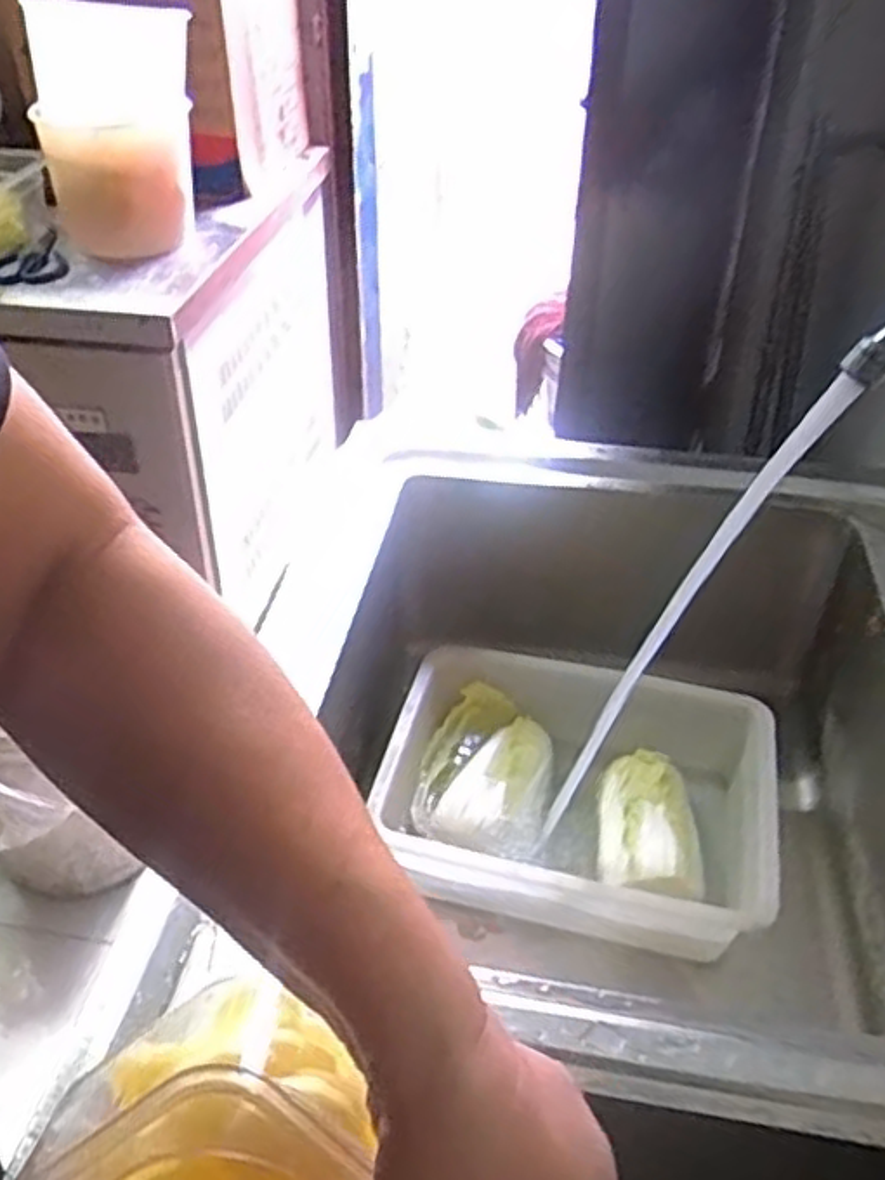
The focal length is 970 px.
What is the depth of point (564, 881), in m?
0.798
